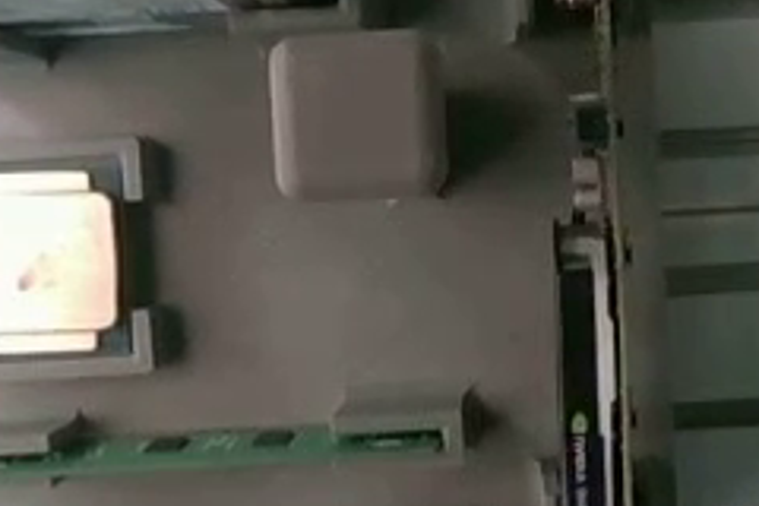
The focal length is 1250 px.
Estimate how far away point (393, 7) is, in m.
0.35
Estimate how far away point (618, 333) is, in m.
0.28
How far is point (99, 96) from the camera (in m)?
0.35
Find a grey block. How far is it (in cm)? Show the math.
Location: (358, 102)
Edge pixels: (275, 120), (445, 112)
Size in the image = sqrt((445 - 275)^2 + (120 - 112)^2) = 170 px
Real size ≈ 2.9 cm
Distance = focal length * real size / size in the image = 1250 * 2.9 / 170 = 21.3 cm
